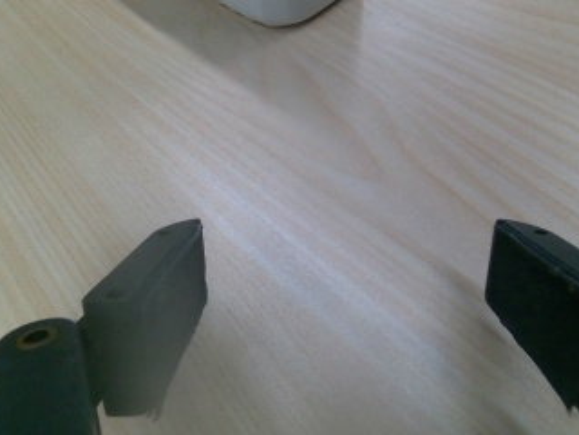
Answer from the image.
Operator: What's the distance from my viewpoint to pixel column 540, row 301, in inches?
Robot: 2.9 in
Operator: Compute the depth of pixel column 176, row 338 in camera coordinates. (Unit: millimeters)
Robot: 82 mm
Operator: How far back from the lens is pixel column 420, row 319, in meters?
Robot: 0.112 m
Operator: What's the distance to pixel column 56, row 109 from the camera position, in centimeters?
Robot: 16.7 cm
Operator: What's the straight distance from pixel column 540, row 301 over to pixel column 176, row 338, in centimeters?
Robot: 7.3 cm
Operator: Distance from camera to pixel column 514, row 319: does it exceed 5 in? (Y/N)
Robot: N
